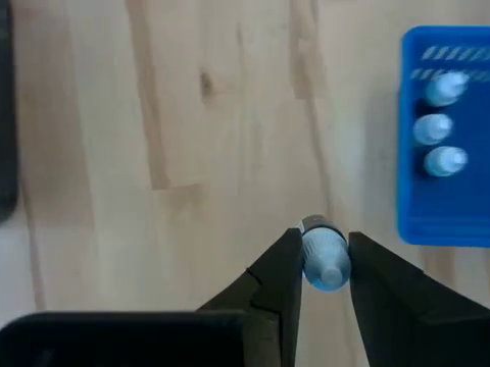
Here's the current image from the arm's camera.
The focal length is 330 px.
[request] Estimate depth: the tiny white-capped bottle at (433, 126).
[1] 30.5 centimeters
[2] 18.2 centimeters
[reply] [2] 18.2 centimeters
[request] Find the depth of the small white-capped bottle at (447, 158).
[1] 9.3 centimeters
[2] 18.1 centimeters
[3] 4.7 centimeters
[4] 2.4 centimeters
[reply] [2] 18.1 centimeters
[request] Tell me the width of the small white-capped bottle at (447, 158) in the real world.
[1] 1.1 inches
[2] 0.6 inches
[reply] [2] 0.6 inches
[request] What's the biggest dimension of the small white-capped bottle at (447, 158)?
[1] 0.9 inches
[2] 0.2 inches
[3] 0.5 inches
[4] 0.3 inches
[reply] [1] 0.9 inches
